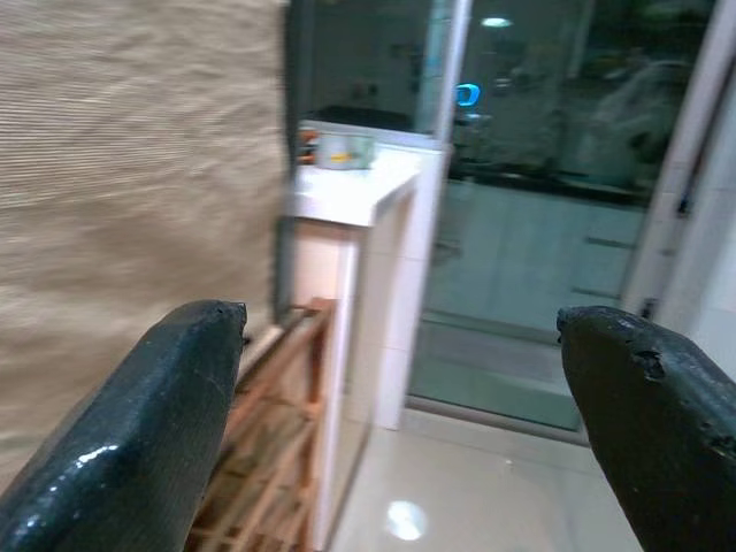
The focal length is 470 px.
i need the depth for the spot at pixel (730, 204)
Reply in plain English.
Maybe 100.1 centimetres.
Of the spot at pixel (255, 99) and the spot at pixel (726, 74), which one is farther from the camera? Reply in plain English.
The spot at pixel (726, 74) sits farther back.
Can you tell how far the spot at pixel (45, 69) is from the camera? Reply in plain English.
It's about 20.7 centimetres away.
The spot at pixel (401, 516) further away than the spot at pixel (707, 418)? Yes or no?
Yes
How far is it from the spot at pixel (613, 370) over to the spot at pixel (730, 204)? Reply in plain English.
They're about 119.8 centimetres apart.
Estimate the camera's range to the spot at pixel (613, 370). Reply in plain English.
8.0 centimetres from the camera.
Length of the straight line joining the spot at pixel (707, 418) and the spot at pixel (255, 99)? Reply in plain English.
Estimated: 40.0 centimetres.
